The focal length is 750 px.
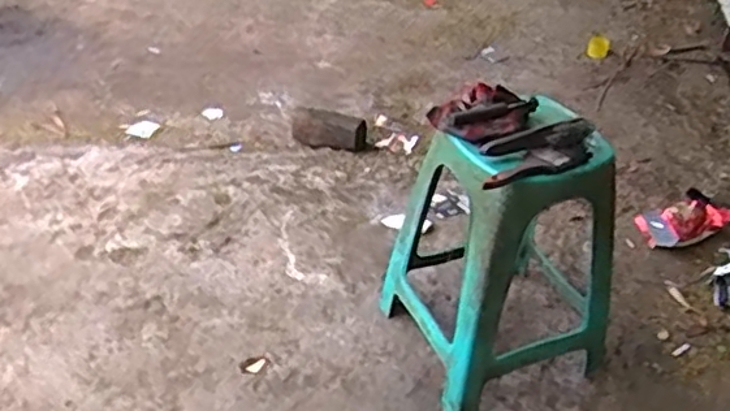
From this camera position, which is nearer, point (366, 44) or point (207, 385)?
point (207, 385)

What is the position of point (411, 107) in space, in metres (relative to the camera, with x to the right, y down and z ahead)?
(0.140, -0.292, 2.230)

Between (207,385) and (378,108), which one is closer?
(207,385)

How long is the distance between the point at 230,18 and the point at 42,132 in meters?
0.931

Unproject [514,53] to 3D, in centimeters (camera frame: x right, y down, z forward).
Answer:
(48.4, -49.0, 241.2)

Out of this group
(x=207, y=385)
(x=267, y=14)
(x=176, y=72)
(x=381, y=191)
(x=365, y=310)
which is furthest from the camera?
(x=267, y=14)

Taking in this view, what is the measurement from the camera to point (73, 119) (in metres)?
2.193

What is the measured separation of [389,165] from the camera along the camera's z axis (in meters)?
1.944

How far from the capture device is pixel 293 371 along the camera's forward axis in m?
1.377

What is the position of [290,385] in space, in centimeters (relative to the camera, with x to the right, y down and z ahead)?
(-13.3, 32.4, 135.2)

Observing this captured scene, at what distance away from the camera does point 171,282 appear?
155.8 centimetres

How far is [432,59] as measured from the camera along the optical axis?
2.433 meters

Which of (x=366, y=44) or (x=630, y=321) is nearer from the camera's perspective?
(x=630, y=321)

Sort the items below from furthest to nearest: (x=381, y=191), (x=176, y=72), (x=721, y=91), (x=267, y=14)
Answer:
(x=267, y=14), (x=176, y=72), (x=721, y=91), (x=381, y=191)

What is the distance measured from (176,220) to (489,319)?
0.819m

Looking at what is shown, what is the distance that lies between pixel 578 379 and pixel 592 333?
13.0 cm

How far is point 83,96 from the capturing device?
230.1cm

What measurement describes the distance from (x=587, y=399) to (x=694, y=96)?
125.0 cm

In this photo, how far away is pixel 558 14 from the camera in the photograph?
270.8 centimetres

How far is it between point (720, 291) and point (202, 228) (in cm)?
111.2

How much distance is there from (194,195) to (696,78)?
60.30 inches

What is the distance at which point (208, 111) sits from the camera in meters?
2.262

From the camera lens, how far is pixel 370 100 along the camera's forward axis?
2266mm
